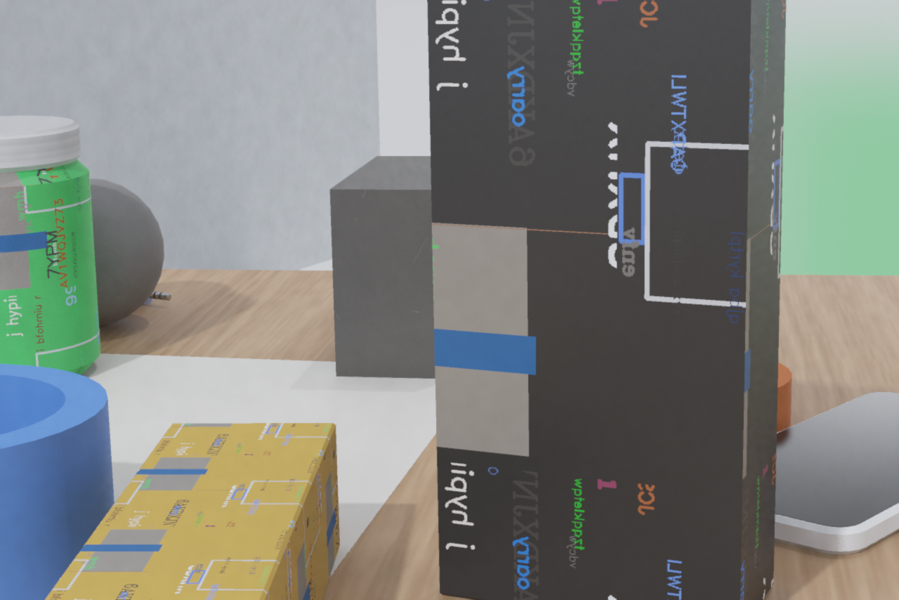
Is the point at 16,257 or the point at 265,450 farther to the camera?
the point at 16,257

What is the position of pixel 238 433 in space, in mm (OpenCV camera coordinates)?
(-60, 38, 503)

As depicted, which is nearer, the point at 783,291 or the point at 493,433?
the point at 493,433

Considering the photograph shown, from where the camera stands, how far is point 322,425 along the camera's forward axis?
50.9 cm

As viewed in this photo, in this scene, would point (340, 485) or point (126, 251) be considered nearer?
point (340, 485)

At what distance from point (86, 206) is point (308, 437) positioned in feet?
0.807

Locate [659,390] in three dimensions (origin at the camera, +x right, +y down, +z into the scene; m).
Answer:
(0.053, 0.023, 0.446)

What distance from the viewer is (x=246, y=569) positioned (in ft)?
1.309

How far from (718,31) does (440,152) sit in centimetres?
7.9

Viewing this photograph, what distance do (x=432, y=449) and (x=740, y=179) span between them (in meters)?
0.217

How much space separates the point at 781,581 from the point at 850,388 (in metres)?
0.205

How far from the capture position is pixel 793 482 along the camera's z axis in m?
0.545

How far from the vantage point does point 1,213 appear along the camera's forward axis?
0.677 m

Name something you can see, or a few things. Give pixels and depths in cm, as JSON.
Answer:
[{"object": "block", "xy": [383, 270], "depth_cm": 69.7}]

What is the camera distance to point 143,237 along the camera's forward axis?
78.2 centimetres

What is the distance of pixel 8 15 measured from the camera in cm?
442.2

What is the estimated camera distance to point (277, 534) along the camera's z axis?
42.1 centimetres

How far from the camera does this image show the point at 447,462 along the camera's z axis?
1.553 ft
